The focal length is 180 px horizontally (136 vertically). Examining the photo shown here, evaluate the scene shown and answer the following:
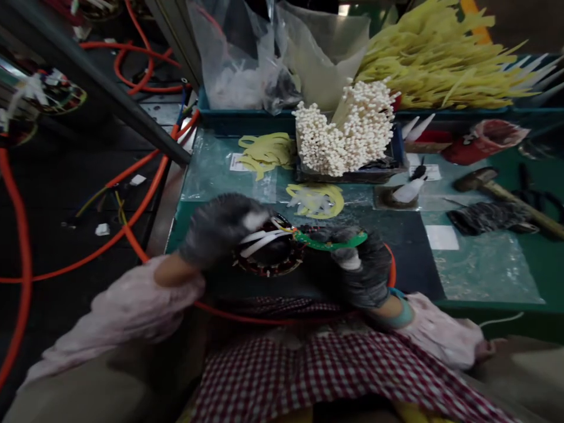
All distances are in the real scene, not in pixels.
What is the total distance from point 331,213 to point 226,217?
0.793 ft

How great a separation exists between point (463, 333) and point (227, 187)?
45.8 centimetres

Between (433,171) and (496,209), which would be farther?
(433,171)

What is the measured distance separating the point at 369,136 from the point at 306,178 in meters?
0.146

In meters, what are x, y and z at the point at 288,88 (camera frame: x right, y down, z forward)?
(0.010, -0.277, 0.315)

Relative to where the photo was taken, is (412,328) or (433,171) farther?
(433,171)

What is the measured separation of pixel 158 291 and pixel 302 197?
1.003ft

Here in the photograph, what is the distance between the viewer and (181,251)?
210mm

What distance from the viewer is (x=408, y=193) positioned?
0.360 metres

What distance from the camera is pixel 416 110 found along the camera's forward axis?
352mm

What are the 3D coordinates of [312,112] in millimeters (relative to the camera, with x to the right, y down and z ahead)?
(44, -195, 276)

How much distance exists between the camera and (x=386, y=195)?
1.275ft

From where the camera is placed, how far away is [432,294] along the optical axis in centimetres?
33.5

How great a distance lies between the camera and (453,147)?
15.92 inches

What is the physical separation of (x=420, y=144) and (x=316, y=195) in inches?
10.31

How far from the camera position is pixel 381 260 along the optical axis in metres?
0.212

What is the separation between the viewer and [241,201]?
20.6 centimetres

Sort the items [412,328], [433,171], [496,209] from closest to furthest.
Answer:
[412,328] → [496,209] → [433,171]

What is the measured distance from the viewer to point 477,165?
1.409 ft

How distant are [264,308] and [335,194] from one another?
34.8 cm

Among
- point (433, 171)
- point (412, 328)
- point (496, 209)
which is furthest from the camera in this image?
point (433, 171)

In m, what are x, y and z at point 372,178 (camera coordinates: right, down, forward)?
(0.181, -0.089, 0.384)
